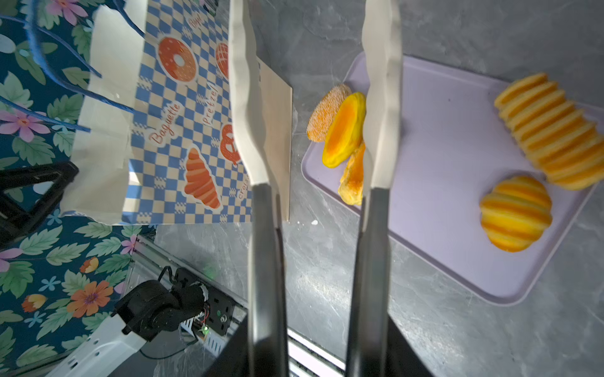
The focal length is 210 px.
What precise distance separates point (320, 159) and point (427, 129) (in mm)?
193

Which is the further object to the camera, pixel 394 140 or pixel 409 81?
pixel 409 81

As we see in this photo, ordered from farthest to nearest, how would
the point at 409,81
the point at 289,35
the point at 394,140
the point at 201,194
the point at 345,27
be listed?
1. the point at 289,35
2. the point at 345,27
3. the point at 409,81
4. the point at 201,194
5. the point at 394,140

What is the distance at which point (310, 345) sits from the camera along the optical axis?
379 mm

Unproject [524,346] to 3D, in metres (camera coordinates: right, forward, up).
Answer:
(0.265, 0.269, -0.198)

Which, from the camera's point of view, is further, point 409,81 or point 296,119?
point 296,119

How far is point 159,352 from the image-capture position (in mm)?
486

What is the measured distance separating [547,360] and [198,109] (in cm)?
52.1

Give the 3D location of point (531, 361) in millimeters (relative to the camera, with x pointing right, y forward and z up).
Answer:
(269, 265, -213)

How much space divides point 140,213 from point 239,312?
13.46 inches

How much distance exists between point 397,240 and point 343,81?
297mm

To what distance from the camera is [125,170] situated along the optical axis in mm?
311

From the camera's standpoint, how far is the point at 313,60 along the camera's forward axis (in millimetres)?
472

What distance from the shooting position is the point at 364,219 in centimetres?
7.1

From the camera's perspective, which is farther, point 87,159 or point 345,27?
point 345,27

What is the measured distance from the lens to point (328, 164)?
1.218 feet

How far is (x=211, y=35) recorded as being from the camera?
298 mm

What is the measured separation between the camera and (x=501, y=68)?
322 millimetres

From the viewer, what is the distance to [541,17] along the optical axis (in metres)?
0.312

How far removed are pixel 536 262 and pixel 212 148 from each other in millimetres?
441

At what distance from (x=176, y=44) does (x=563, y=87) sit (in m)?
0.507

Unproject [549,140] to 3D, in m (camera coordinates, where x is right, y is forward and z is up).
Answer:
(0.284, 0.257, 0.048)

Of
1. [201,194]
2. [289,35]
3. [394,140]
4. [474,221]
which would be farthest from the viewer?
[289,35]
